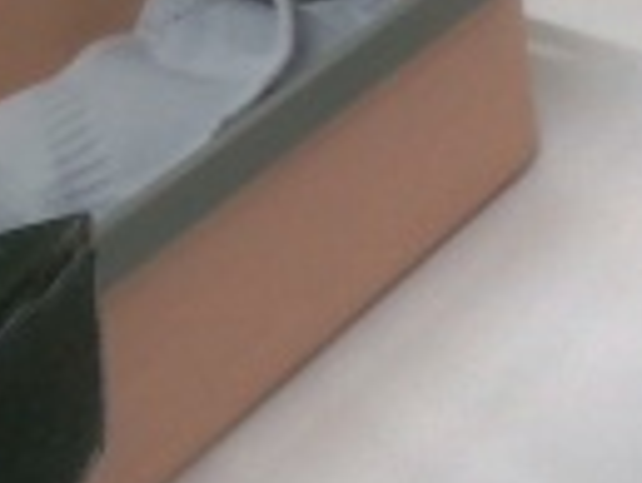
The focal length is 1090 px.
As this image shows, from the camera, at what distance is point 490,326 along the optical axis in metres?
0.309

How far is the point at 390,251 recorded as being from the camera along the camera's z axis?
321 millimetres

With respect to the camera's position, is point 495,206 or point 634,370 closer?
point 634,370

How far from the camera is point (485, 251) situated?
0.332m

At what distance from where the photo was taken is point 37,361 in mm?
81

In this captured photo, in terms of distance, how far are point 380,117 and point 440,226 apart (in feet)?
0.177

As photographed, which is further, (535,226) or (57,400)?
(535,226)

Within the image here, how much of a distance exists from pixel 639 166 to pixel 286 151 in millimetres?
130

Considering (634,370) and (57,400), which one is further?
(634,370)

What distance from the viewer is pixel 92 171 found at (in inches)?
12.46

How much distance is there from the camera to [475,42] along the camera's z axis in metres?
0.305

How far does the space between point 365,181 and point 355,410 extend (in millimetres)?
64

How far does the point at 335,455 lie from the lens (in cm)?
29.3

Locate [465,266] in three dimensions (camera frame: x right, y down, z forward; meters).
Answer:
(0.045, 0.008, 0.331)

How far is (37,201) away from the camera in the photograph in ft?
1.043

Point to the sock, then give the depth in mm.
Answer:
(82, 117), 331 mm

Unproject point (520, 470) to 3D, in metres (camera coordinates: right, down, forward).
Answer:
(0.051, 0.058, 0.271)

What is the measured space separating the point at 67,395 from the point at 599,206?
0.269 m
